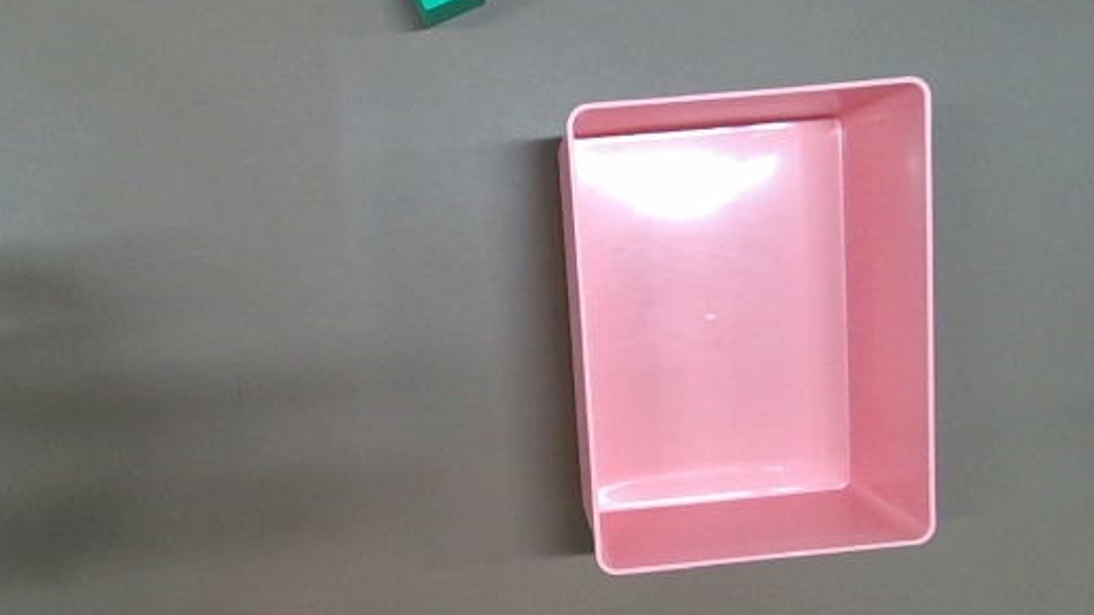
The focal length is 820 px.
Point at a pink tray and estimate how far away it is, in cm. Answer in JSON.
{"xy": [751, 230], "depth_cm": 64.0}
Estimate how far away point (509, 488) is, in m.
0.667
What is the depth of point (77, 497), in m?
0.660
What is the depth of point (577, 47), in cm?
62.1
